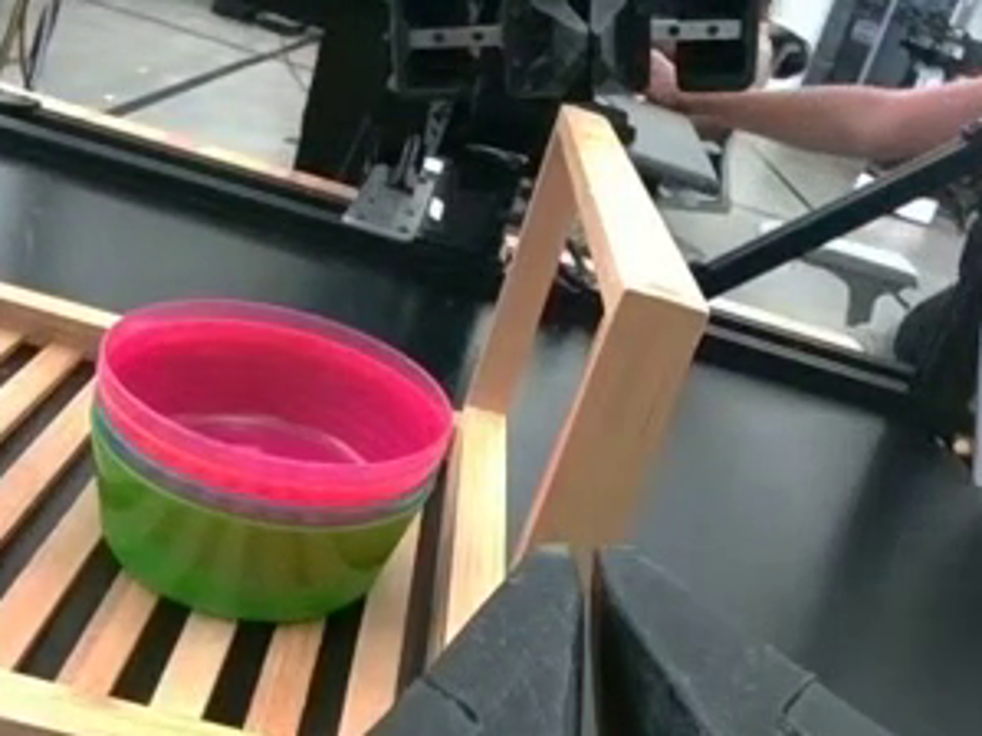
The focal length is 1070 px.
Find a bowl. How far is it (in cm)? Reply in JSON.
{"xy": [241, 570], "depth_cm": 31.9}
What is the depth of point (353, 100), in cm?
113.5
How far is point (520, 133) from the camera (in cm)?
70.2
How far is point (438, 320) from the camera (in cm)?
65.8
